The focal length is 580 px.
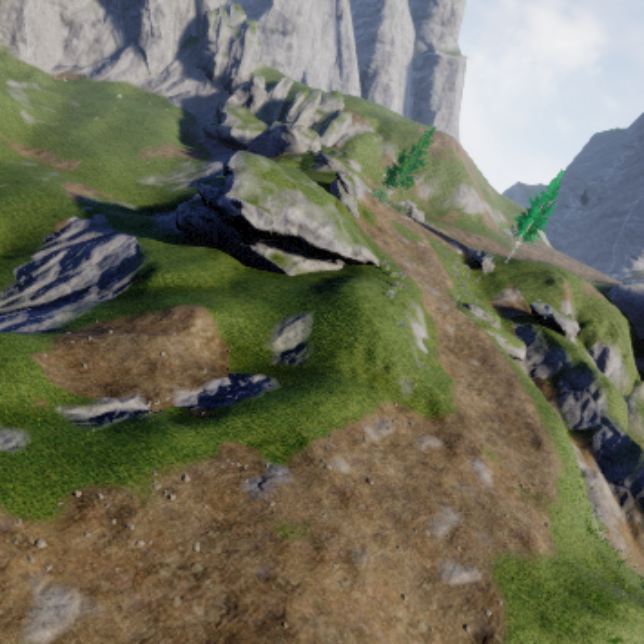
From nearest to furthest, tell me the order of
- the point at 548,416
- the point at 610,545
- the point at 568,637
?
the point at 568,637 < the point at 610,545 < the point at 548,416

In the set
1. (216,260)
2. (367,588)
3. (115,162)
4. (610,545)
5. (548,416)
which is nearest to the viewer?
(367,588)

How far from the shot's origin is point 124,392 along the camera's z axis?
2728 centimetres

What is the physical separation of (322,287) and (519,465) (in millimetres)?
15524

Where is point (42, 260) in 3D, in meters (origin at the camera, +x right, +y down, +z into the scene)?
(-21.40, -4.74, 41.50)

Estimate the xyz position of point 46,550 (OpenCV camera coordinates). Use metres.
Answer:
(-8.59, 7.09, 17.23)

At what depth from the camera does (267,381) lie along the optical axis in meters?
31.2

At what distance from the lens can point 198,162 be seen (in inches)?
2665

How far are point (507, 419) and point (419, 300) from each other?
11.2 m

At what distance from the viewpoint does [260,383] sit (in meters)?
30.8

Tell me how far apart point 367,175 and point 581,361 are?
115ft

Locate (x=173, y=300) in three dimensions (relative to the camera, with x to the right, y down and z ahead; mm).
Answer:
(-9430, -1407, 35395)

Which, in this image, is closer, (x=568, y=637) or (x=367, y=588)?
(x=367, y=588)

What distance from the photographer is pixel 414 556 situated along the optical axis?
2385 cm

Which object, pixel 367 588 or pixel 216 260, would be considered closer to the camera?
pixel 367 588

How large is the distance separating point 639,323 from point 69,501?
6284cm

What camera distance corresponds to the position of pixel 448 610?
2263 cm

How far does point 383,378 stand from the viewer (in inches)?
1349

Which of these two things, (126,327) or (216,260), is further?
(216,260)

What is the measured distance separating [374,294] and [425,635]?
21808 mm

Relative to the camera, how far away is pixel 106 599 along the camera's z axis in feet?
55.2

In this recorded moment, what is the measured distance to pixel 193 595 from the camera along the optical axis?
18.0 meters

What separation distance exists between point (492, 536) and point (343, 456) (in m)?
6.96
